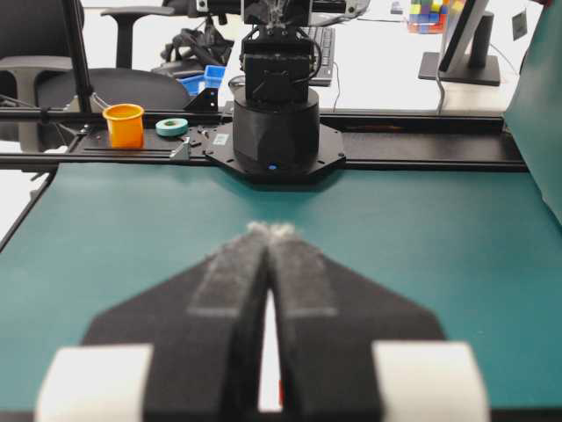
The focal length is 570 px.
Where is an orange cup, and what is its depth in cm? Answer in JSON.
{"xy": [124, 126], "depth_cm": 87.0}
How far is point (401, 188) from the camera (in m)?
0.802
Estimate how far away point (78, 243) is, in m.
0.669
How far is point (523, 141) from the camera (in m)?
0.846
